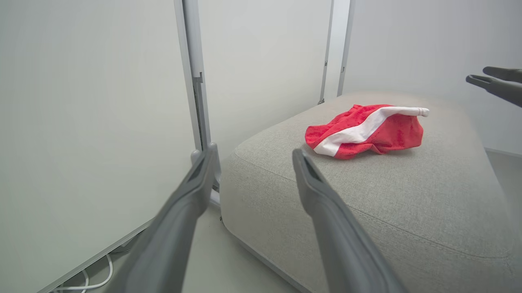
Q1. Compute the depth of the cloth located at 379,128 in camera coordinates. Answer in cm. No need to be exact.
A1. 39 centimetres

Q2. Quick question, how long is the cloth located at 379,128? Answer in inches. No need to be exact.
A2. 9 inches

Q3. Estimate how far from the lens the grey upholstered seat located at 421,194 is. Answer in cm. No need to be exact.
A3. 31 centimetres

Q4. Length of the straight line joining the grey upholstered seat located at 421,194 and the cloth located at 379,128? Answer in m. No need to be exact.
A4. 0.14 metres

